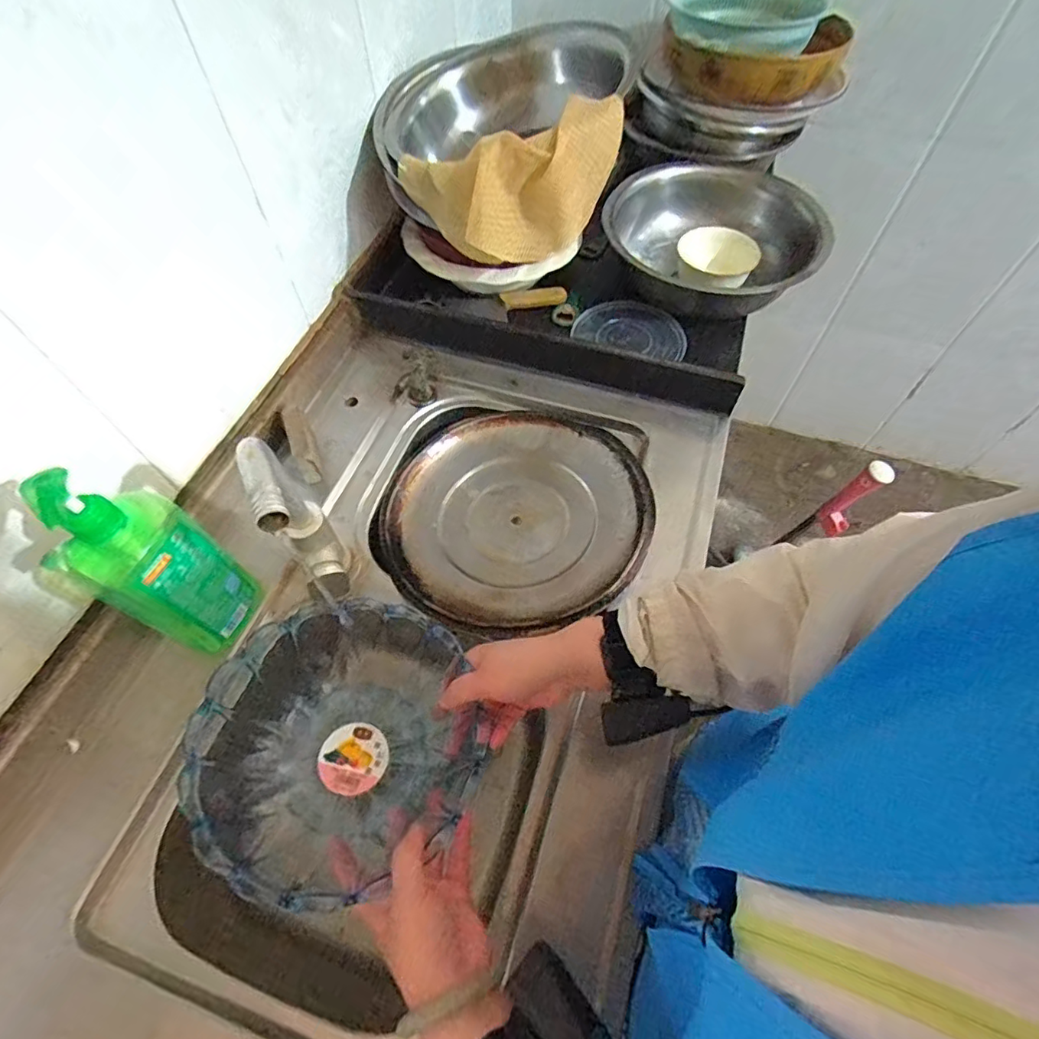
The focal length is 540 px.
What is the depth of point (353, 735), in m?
0.428
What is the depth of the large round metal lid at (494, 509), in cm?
68.5
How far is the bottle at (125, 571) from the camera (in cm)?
49.0
